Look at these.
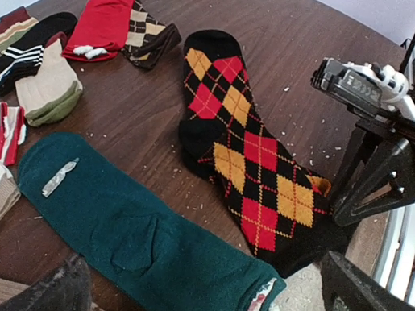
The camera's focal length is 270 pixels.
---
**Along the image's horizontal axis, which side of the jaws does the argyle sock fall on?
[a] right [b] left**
[a] right

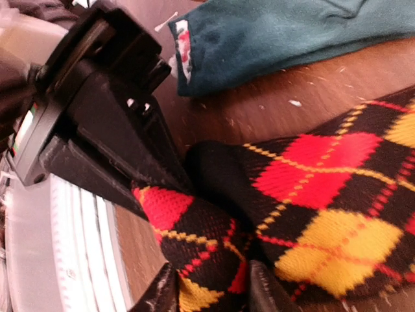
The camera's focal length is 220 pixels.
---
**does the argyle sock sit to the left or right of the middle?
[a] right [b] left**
[a] right

